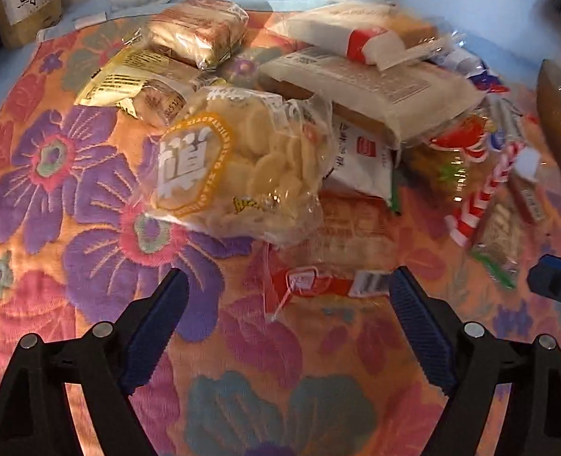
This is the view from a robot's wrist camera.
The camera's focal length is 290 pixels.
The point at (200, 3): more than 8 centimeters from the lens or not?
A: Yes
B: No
A: Yes

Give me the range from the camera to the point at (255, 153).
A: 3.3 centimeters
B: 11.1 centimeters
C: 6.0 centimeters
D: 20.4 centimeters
B: 11.1 centimeters

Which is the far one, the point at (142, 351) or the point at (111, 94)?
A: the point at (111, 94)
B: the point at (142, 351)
A: the point at (111, 94)

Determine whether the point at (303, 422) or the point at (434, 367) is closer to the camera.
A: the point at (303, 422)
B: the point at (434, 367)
B: the point at (434, 367)

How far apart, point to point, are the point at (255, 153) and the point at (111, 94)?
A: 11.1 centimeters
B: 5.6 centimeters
A: 11.1 centimeters

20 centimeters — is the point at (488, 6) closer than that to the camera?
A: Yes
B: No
B: No

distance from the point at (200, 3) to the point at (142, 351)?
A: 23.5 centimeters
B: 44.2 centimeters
A: 23.5 centimeters

